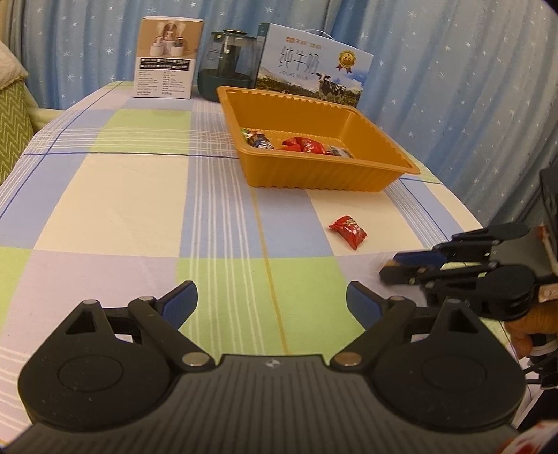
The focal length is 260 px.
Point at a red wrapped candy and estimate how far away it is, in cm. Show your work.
Location: (348, 231)
Opposite edges: (336, 220), (362, 242)
Size in pixels = √((362 − 336)² + (242 − 220)²) = 34 px
Real size ≈ 3.7 cm
Distance from the camera = focal length × real size ÷ size in pixels = 260 × 3.7 ÷ 34 = 28.3 cm
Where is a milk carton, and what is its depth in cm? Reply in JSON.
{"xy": [314, 66], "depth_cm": 52.6}
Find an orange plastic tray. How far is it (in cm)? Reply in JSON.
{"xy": [314, 175], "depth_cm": 30.8}
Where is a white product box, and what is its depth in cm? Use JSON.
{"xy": [167, 58], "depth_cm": 43.8}
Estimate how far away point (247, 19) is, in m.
0.667
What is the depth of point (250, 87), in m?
0.546
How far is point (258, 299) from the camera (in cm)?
19.8
